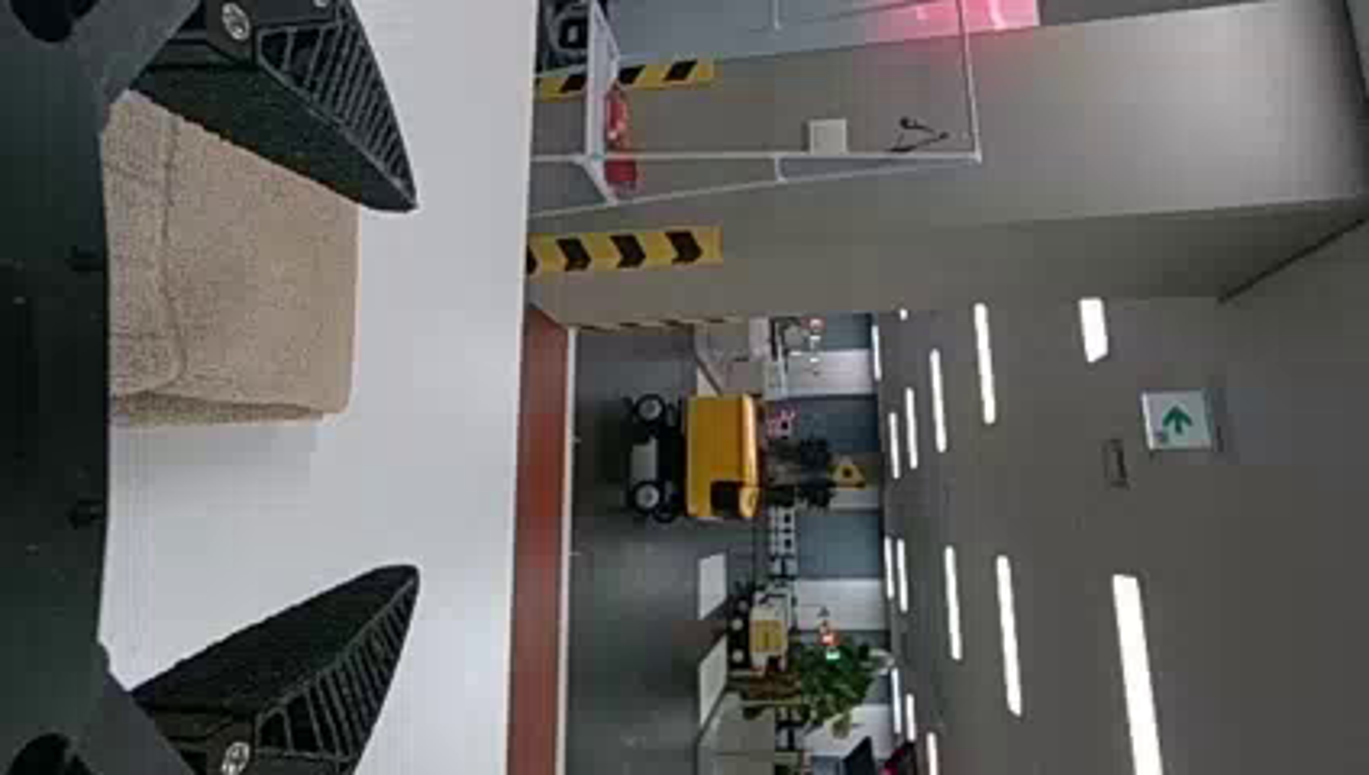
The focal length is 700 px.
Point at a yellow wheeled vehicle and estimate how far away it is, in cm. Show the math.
Location: (695, 440)
Endpoints: (693, 516), (697, 399)
Apparent size = √((697 - 693)² + (516 - 399)²) = 117 px
Real size ≈ 69.3 cm
Depth = focal length × real size / apparent size = 700 × 69.3 / 117 = 414.6 cm
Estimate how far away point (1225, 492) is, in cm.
281.2
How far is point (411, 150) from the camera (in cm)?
47.1
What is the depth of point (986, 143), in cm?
219.0
